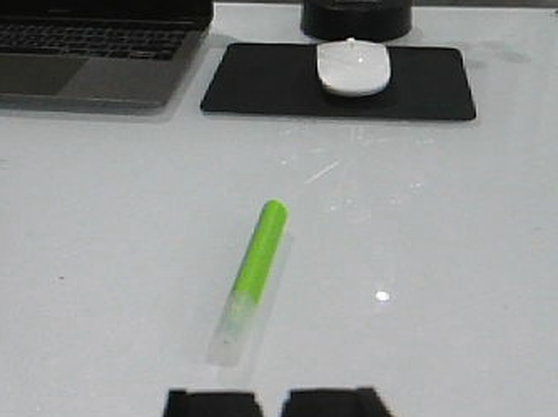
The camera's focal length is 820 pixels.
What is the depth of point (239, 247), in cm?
46.2
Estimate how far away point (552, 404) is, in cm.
35.1
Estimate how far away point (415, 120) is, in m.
0.609
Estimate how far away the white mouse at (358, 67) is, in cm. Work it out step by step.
Actual span ≈ 5.6 cm
Opposite edges: (318, 67), (390, 67)
Span in the image = 390 − 318 = 72 px
Depth = focal length × actual span / span in the image = 820 × 5.6 / 72 = 63.8 cm
